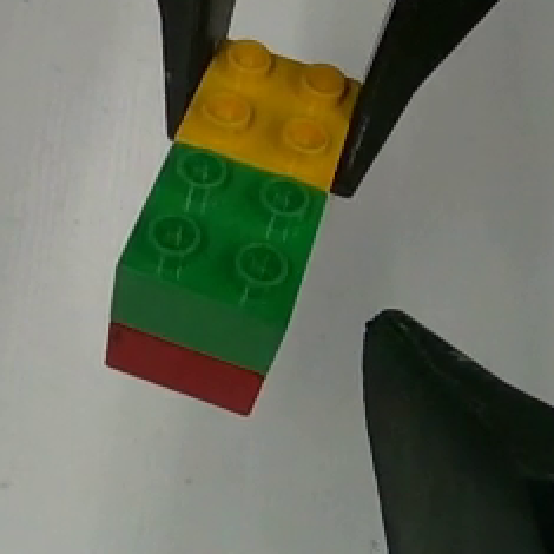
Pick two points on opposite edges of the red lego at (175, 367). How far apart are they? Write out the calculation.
Actual span: about 3.0 cm
Edge pixels: (108, 343), (256, 397)
Span in the image = sqrt((256 - 108)^2 + (397 - 343)^2) = 158 px
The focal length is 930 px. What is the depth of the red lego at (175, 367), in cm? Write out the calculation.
Depth = focal length * actual span / span in the image = 930 * 3.0 / 158 = 17.7 cm
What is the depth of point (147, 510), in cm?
34.1
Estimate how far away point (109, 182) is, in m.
0.380
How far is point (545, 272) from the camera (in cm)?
38.1
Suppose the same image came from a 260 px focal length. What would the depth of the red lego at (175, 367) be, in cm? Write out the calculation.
Depth = focal length * actual span / span in the image = 260 * 3.0 / 158 = 4.9 cm
